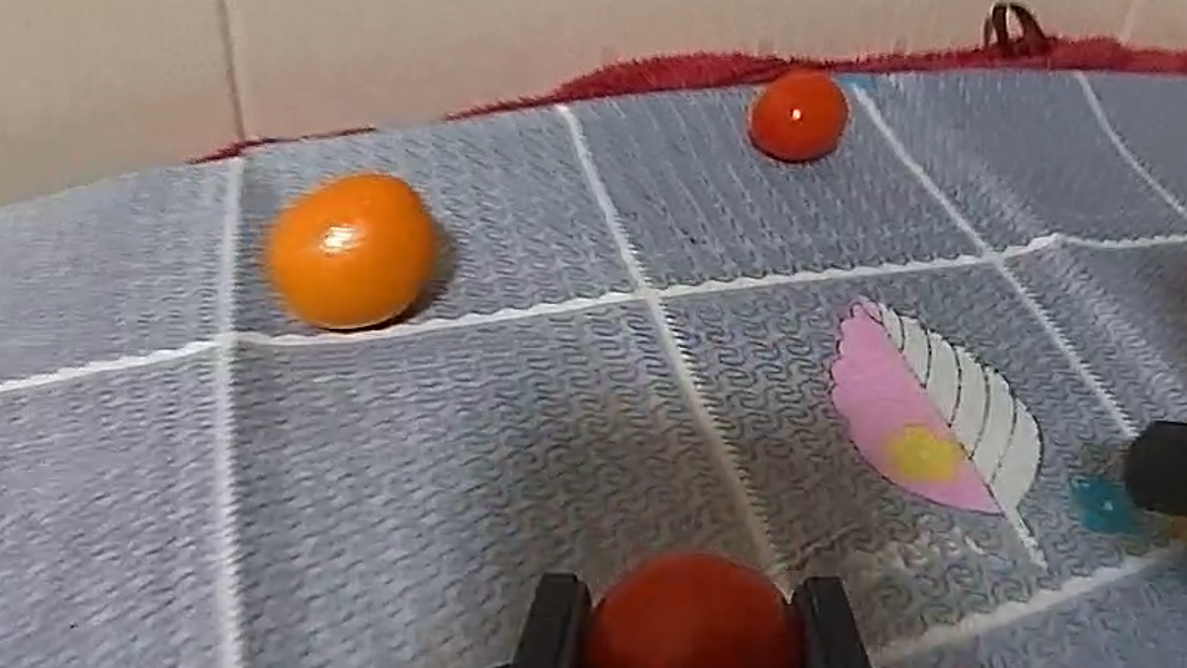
Which is the closer of the two, the grey checked cloth or the orange fruit at pixel (351, 255)?
=> grey checked cloth
For this image, determine the depth of the red tomato at pixel (802, 115). (in centimeters) Round it. Leave out the unit.
=> 27
Am I right that the red tomato at pixel (802, 115) is wider than 1 centimetre?
=> Yes
How far is the orange fruit at pixel (351, 255) from the red tomato at pixel (802, 115) (centimeters)? Round it. Leave out the unit.
=> 14
